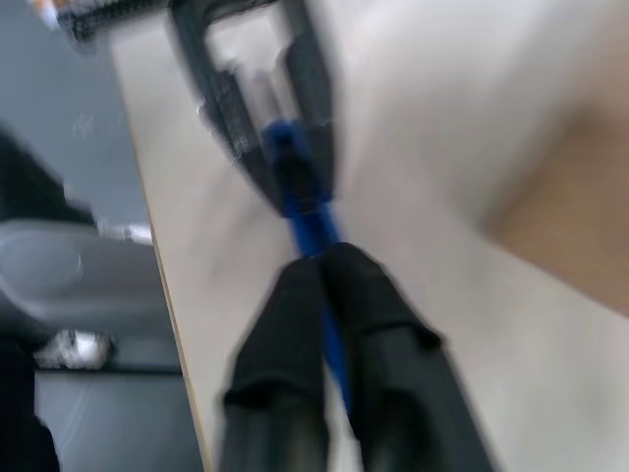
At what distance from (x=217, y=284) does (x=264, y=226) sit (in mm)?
25

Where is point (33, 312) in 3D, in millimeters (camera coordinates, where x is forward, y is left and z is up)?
(301, 214, -60)

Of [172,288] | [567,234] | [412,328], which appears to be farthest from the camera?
[172,288]

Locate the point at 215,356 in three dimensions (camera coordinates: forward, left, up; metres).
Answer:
(0.118, 0.028, -0.037)

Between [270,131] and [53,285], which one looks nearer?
[270,131]

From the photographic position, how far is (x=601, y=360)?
10.1cm

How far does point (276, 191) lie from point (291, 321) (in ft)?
0.19

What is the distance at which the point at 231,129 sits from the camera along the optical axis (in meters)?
0.11

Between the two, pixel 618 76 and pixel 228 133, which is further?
pixel 228 133

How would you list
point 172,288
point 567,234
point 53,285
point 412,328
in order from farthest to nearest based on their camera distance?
point 53,285 → point 172,288 → point 567,234 → point 412,328

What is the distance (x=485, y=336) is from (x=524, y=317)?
0.042 feet

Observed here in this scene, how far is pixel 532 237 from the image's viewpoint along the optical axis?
106mm

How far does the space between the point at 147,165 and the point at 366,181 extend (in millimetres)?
89

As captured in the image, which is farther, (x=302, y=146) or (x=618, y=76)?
(x=302, y=146)

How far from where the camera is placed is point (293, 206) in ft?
0.39

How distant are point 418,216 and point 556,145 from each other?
5.1cm

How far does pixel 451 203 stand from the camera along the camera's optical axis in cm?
12.8

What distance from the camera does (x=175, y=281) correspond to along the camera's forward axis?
0.13 m

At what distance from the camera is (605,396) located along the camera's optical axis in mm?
98

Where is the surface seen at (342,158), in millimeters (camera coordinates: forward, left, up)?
(139, -13, 28)

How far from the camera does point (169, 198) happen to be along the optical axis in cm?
14.9

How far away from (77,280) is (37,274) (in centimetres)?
2.9

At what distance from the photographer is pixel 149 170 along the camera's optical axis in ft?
0.52
